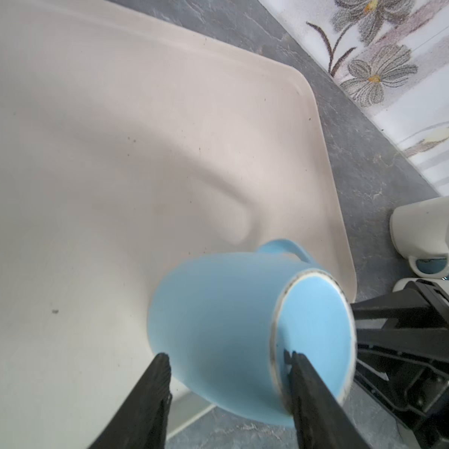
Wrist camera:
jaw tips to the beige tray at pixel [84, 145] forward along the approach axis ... 10.4 cm.
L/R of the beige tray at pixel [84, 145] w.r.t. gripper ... Left.
